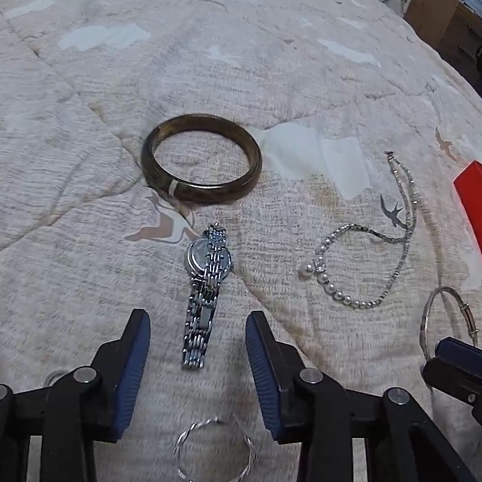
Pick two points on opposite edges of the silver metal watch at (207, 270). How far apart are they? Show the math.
Actual size ≈ 6.5 cm
Edges: (205, 353), (209, 225)
Size in pixels = √((209 − 205)² + (353 − 225)²) = 128 px
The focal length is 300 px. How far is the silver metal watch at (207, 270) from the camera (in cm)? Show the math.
Depth = focal length × actual size / size in pixels = 300 × 6.5 / 128 = 15.2 cm
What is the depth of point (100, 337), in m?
0.125
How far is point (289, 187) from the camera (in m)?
0.178
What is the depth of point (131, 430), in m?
0.112
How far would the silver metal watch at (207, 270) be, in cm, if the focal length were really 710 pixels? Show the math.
Depth = focal length × actual size / size in pixels = 710 × 6.5 / 128 = 36.1 cm
